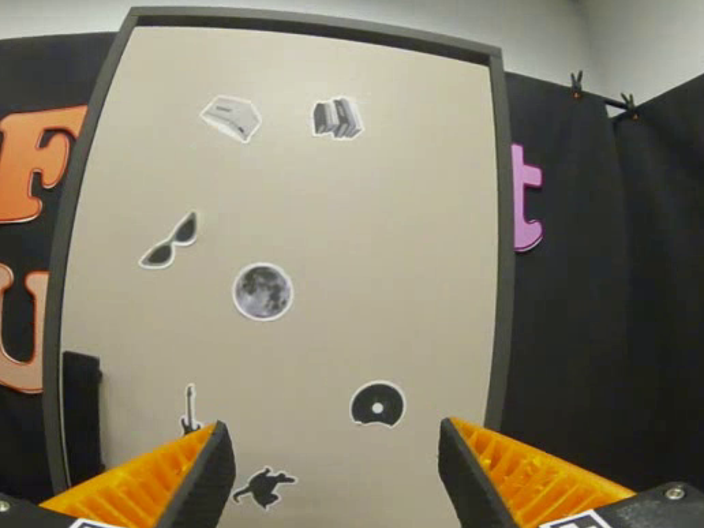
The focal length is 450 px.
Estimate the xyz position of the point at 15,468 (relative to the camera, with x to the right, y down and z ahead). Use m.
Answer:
(-0.804, 0.589, 0.739)

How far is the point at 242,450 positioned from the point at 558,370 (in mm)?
803

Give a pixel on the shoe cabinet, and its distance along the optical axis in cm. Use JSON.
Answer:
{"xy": [328, 251], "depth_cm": 34.9}

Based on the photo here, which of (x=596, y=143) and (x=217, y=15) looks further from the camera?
(x=596, y=143)

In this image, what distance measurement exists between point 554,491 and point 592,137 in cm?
116.9

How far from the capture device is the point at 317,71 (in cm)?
37.2

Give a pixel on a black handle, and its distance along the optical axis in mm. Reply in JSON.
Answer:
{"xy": [81, 414], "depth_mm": 288}

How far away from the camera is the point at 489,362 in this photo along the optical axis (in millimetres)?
358

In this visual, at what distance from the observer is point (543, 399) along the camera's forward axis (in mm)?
884

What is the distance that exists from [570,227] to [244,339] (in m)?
0.885

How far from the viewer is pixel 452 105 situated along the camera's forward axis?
391 mm

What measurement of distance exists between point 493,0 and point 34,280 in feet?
6.142

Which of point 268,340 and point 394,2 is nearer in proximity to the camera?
point 268,340

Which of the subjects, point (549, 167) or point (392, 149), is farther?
point (549, 167)

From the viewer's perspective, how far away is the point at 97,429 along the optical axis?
0.289m

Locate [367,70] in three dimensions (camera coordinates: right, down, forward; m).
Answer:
(0.016, -0.207, 0.381)

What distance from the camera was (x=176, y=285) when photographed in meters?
0.325

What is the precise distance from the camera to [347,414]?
13.16 inches

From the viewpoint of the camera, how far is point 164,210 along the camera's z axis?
1.084 ft
